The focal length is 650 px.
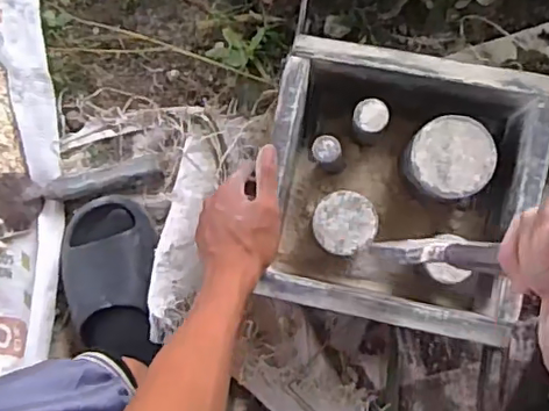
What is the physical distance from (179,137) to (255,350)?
0.25 meters

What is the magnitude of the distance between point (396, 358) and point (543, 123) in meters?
0.30

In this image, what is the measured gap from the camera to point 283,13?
0.71 metres

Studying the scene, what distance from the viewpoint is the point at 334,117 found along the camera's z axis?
686 mm

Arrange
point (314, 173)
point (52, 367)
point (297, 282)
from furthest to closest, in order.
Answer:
point (314, 173) > point (297, 282) > point (52, 367)

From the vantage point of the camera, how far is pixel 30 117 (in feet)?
2.39

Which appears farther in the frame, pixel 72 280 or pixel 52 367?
pixel 72 280

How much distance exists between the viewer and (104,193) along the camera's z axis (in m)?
0.72

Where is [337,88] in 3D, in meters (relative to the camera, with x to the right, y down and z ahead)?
(0.068, -0.125, 0.694)

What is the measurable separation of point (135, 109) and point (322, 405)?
0.39 metres

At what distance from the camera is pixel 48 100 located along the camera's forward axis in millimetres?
730

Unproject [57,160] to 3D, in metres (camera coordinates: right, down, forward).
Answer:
(-0.247, -0.051, 0.735)

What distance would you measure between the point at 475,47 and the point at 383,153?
16.4 centimetres

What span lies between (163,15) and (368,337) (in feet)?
1.41

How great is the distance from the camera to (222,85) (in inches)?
28.64

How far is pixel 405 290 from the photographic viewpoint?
0.67 meters

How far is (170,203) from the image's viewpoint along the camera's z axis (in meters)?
0.70

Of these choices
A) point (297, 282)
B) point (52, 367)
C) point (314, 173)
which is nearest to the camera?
point (52, 367)

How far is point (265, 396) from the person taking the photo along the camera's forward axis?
27.54 inches

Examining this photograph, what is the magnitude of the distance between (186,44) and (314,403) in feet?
1.38

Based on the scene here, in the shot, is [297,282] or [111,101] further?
[111,101]

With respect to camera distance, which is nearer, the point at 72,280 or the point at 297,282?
the point at 297,282

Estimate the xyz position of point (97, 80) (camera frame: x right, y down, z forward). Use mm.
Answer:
(-202, -143, 738)
